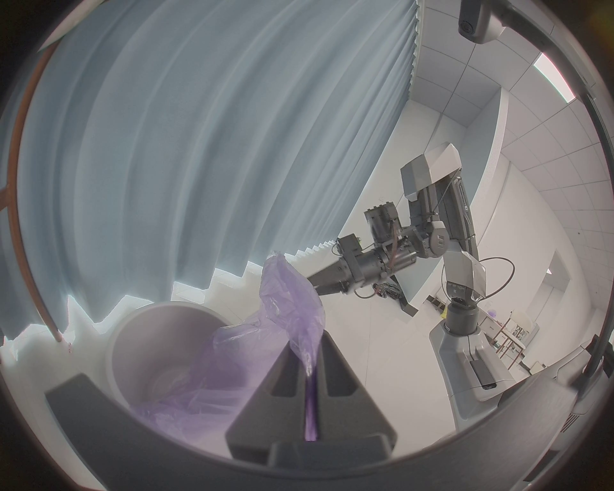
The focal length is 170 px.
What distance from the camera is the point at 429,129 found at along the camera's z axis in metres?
1.821

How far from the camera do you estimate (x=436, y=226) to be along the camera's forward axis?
24.0cm

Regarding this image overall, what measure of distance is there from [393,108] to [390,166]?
832 millimetres

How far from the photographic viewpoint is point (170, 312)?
0.218 metres

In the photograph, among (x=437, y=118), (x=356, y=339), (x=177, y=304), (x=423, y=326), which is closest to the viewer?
(x=177, y=304)

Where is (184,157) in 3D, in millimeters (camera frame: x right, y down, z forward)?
(-251, -182, 268)

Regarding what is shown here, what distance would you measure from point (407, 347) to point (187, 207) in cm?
134.3

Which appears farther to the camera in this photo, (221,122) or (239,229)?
(239,229)

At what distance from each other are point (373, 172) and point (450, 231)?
91.34 inches

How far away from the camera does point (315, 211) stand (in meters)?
1.135

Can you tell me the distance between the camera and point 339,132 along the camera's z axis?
79.4 cm

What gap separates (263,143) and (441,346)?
0.780 meters

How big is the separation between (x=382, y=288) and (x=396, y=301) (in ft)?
0.863

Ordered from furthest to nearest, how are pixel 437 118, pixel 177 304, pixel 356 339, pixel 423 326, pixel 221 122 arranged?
pixel 437 118
pixel 423 326
pixel 356 339
pixel 221 122
pixel 177 304

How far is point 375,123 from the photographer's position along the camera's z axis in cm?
117.0

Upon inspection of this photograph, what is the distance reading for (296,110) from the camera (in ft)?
1.670

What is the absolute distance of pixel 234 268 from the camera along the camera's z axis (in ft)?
2.329

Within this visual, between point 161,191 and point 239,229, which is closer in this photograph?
point 161,191

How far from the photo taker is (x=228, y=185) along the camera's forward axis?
1.397 feet

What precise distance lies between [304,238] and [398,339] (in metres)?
0.975

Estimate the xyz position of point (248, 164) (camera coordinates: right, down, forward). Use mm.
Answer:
(-163, -229, 423)

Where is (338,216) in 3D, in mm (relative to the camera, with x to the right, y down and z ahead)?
(332, -309, 1697)

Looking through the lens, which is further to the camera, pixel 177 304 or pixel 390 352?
pixel 390 352
